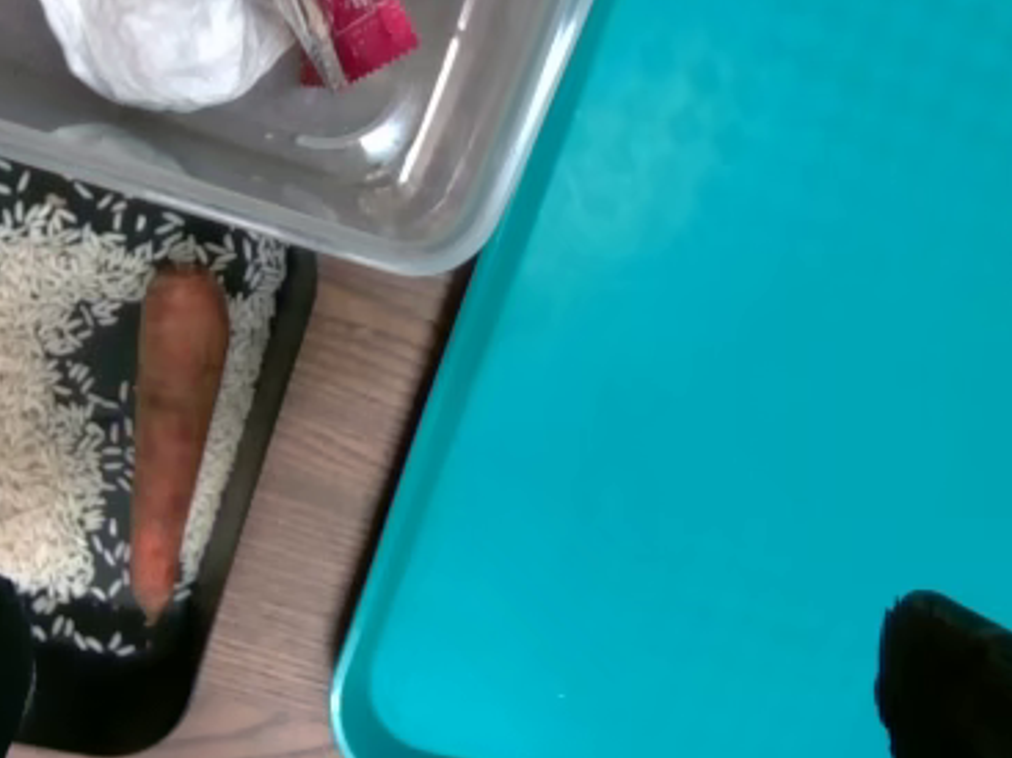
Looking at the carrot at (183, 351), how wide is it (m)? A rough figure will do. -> 0.02 m
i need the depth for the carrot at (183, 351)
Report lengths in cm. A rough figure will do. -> 27 cm
